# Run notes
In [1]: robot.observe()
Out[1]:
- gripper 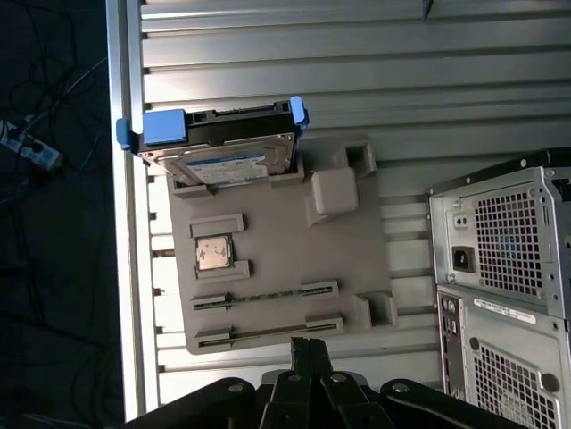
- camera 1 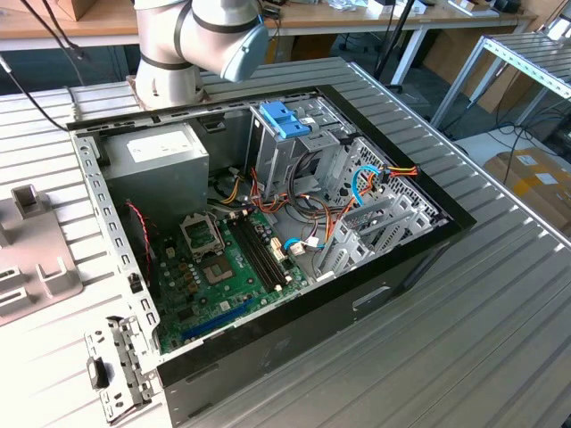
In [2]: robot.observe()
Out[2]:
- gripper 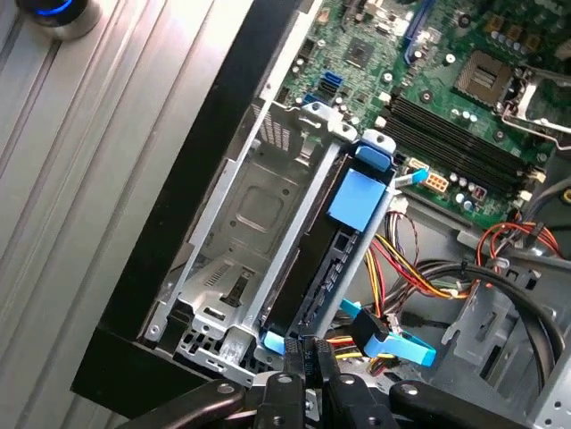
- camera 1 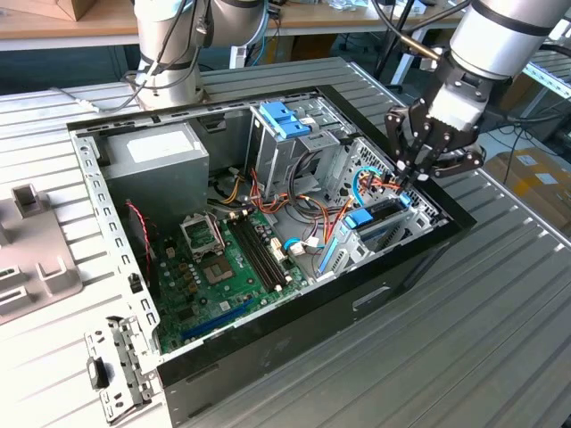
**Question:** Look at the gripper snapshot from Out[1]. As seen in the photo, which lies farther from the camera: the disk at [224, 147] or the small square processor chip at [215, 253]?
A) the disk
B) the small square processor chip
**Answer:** B)

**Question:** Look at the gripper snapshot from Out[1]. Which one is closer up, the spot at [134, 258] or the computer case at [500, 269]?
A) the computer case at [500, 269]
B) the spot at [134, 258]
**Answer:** A)

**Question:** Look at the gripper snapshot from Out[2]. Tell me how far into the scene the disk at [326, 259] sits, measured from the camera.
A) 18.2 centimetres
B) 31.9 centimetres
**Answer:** A)

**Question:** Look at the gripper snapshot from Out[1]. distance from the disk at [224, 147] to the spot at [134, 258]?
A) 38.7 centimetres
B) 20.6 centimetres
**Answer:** B)

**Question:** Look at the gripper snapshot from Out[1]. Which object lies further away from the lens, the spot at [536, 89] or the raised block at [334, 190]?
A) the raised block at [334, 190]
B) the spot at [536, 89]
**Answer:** B)

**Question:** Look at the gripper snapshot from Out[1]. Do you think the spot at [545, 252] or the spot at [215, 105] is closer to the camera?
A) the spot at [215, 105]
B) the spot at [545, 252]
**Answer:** B)

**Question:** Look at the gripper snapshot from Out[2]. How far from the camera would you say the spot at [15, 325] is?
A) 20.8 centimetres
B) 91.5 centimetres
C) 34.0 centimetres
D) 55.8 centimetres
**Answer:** C)

